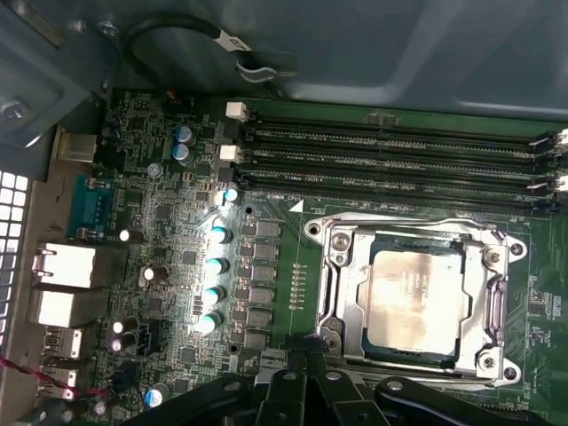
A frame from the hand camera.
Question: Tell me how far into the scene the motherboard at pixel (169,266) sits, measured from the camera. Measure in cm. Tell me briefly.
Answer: The motherboard at pixel (169,266) has a depth from the camera of 17.4 centimetres.

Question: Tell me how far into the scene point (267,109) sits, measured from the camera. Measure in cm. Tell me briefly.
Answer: Point (267,109) has a depth from the camera of 17.7 centimetres.

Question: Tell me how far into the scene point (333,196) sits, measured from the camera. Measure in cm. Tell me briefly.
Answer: Point (333,196) has a depth from the camera of 17.1 centimetres.

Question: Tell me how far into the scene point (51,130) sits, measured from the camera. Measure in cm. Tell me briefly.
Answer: Point (51,130) has a depth from the camera of 15.1 centimetres.

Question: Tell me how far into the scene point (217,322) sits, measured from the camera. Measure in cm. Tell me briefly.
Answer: Point (217,322) has a depth from the camera of 16.7 centimetres.

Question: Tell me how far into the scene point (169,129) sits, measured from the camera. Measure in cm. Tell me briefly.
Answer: Point (169,129) has a depth from the camera of 18.1 centimetres.

